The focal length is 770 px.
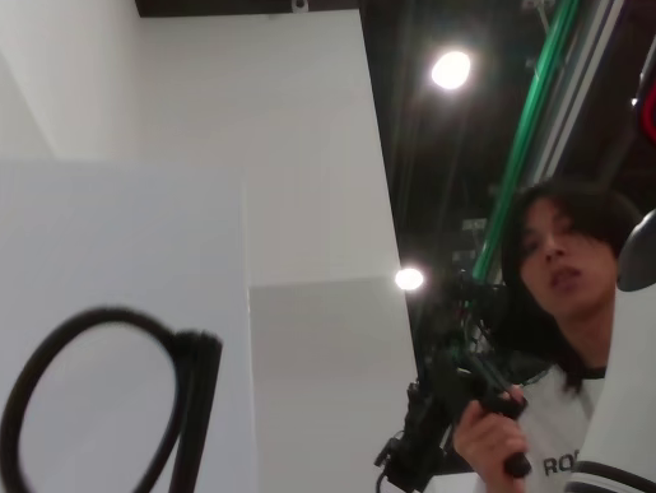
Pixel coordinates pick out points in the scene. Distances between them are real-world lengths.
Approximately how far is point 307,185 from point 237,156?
0.756 feet

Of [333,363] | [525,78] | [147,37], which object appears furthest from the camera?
[525,78]

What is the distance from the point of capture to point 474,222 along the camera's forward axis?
4283mm

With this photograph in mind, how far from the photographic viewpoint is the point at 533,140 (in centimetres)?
311.2

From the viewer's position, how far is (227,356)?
0.878m

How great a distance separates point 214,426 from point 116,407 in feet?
0.347

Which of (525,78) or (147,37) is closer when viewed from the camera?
(147,37)

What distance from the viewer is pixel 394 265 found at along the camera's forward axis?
81.94 inches

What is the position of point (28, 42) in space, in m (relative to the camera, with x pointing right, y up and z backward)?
(-0.535, 0.364, -1.426)

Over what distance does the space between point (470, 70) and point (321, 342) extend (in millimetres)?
1921

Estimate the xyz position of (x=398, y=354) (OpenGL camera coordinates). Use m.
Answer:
(0.176, -0.273, -1.936)

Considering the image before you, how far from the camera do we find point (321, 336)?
1.978m

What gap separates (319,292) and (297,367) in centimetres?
22.0

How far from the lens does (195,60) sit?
2479mm

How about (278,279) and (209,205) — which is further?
(278,279)

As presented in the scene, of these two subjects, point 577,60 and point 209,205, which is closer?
point 209,205

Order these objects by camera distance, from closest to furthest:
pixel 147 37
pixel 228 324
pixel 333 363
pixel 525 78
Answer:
1. pixel 228 324
2. pixel 333 363
3. pixel 147 37
4. pixel 525 78

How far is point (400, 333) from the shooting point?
1.970 m

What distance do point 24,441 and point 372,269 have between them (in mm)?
1351

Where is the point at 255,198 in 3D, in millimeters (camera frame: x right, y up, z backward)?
(-206, 137, -2207)

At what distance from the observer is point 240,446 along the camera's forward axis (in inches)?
32.31

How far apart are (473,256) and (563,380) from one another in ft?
11.510

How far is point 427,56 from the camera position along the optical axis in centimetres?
341.5
